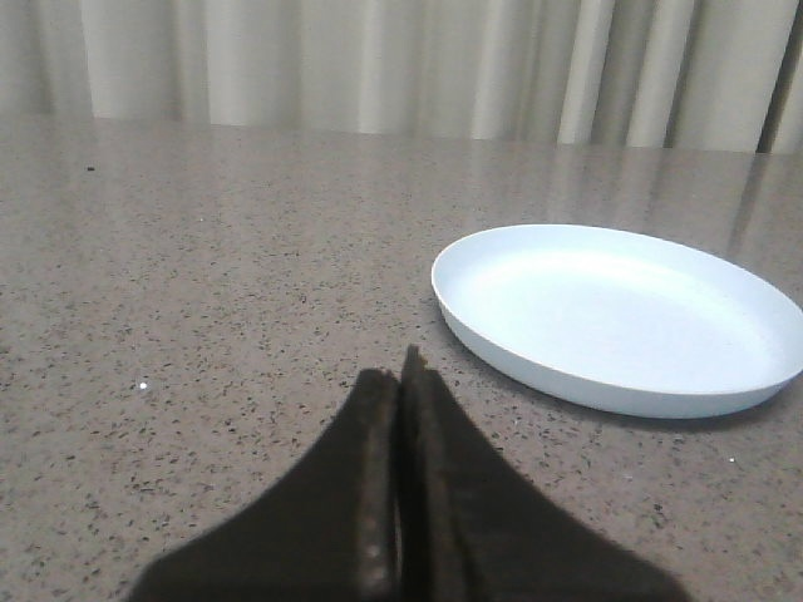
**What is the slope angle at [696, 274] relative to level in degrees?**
48

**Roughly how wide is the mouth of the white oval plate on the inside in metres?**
0.177

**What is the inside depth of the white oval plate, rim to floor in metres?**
0.019

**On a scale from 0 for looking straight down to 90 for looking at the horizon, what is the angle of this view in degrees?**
63

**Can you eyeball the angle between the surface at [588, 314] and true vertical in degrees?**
89

